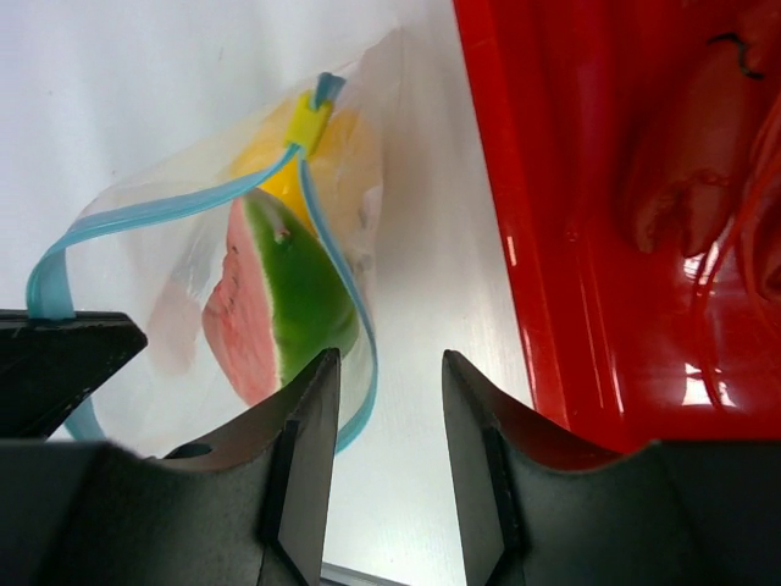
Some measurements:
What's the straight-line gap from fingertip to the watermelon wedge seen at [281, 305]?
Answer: roughly 0.043 metres
